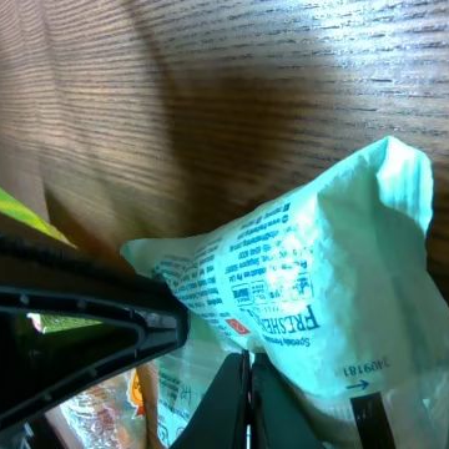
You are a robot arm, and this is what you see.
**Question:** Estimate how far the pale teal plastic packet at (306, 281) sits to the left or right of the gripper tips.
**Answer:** right: 0.4 inches

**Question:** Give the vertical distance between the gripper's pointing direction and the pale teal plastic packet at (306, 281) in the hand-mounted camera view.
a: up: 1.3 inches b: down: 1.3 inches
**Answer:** a

